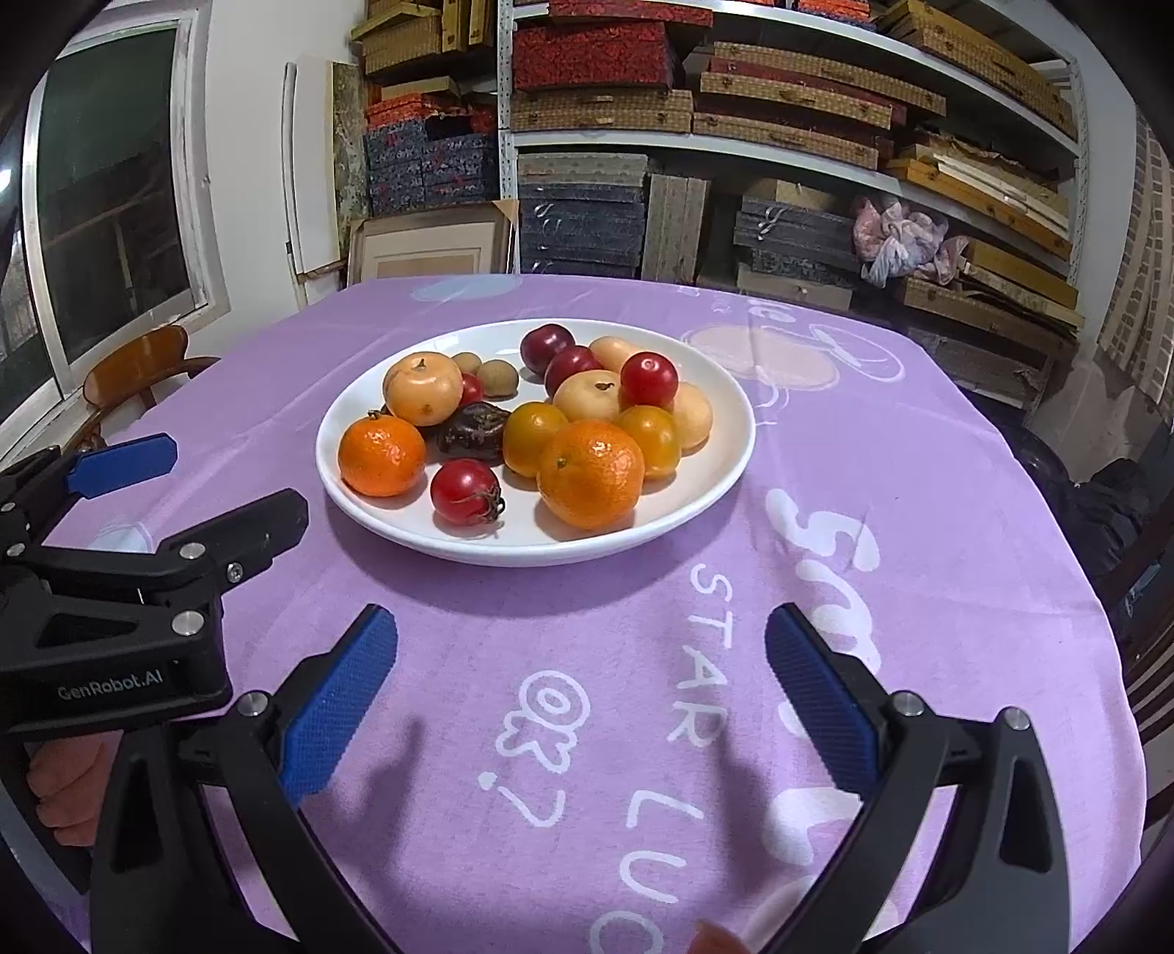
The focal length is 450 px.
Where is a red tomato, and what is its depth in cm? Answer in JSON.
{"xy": [464, 492], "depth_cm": 19.6}
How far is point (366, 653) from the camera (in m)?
0.092
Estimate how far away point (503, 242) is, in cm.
120.3
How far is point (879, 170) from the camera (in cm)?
82.8
